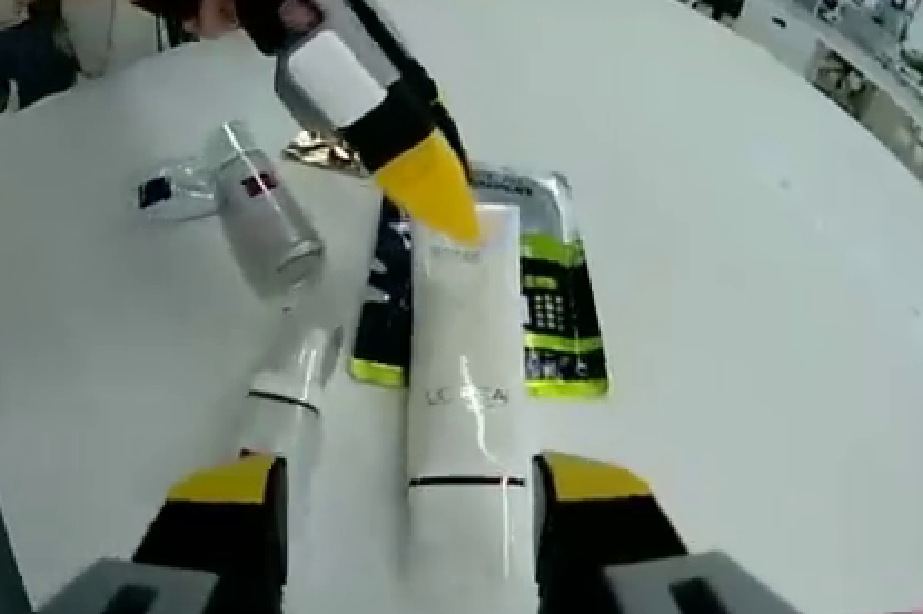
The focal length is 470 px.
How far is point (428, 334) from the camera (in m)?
0.186
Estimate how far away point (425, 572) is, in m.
0.141
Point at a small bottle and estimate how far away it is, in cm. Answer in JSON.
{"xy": [272, 239], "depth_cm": 21.1}
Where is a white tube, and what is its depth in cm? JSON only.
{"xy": [470, 457], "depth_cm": 14.5}
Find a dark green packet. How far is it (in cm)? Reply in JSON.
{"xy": [563, 357], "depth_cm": 20.6}
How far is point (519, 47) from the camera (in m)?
0.442
